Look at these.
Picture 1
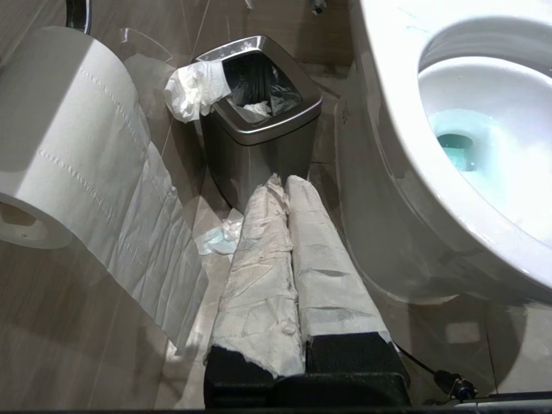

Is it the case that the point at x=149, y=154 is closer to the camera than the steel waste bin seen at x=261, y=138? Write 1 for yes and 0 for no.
1

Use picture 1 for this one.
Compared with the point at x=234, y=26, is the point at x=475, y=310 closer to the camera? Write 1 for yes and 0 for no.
1

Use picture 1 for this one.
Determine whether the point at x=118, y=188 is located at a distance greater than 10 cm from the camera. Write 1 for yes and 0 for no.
1

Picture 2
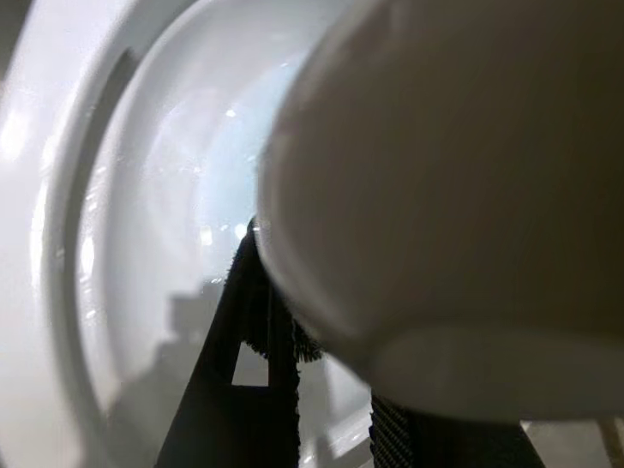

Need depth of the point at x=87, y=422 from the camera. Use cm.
30.2 cm.

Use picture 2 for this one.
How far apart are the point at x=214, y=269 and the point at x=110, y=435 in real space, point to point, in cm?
15.8 cm.

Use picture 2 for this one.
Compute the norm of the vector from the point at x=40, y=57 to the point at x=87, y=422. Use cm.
20.6 cm.

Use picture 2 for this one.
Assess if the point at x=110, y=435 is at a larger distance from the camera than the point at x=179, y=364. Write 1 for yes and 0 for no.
0

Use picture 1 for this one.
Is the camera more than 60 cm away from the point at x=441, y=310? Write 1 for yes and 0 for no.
1

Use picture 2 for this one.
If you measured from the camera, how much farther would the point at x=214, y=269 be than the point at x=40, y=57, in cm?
14.4 cm.

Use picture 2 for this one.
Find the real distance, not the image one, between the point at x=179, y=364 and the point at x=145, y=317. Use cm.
4.3 cm.

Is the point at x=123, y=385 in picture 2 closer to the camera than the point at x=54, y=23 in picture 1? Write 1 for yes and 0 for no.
0

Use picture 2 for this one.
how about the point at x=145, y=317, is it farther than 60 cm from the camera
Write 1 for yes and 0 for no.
0

